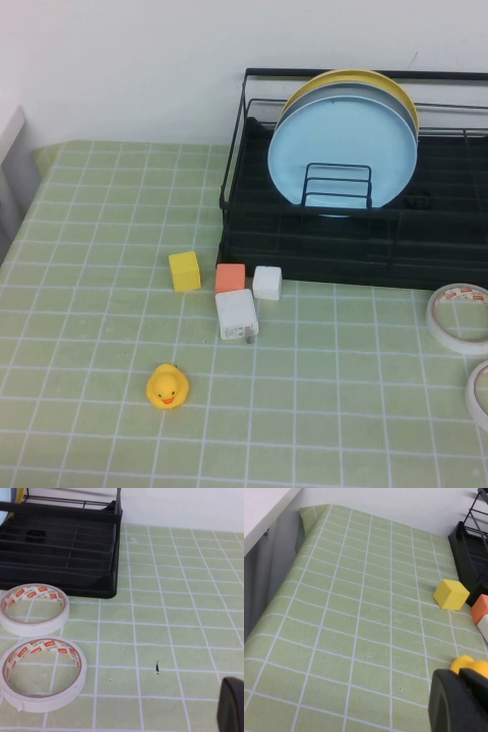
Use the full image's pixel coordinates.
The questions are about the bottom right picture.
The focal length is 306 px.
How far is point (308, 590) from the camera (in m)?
0.451
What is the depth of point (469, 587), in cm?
53.7
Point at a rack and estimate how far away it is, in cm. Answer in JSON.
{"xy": [475, 549], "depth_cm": 67.5}
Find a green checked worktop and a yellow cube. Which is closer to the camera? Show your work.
Green checked worktop: pixel (363, 624), depth: about 42.2 cm
Yellow cube: pixel (451, 595), depth: about 48.1 cm
Comparison: 42.2 < 48.1
Answer: green checked worktop
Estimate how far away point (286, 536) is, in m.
0.818
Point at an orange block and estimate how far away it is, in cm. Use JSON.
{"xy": [486, 607], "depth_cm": 47.1}
